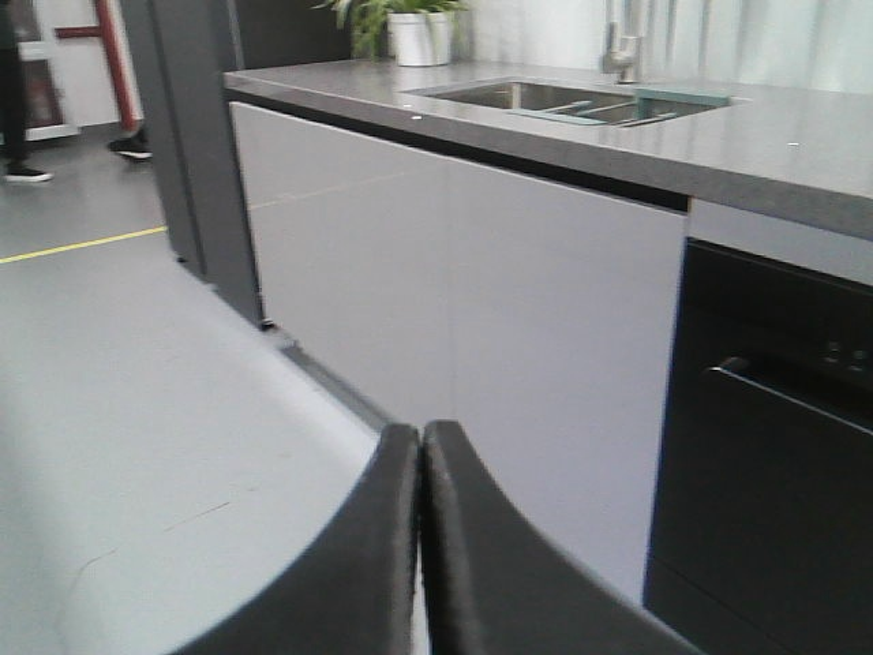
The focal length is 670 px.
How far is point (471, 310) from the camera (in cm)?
121.3
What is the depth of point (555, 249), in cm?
99.4
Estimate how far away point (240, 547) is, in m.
1.354
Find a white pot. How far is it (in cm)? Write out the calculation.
Position in the image: (419, 34)
Edge pixels: (392, 39), (452, 39)
Apparent span = 452 - 392 = 60 px
Actual span ~ 15.9 cm
Distance = focal length * actual span / apparent span = 670 * 15.9 / 60 = 177.6 cm
